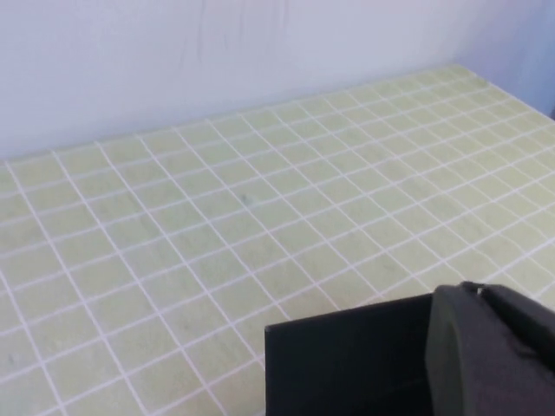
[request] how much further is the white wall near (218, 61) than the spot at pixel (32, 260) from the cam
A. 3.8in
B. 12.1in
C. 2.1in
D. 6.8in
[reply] D.
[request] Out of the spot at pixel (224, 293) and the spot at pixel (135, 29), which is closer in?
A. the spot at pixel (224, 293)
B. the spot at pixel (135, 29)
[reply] A.
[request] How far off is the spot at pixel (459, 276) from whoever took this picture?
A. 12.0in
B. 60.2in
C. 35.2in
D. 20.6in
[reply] D.
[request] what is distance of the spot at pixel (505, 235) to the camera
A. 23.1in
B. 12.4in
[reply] A.
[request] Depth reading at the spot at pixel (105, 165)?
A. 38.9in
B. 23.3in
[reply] B.
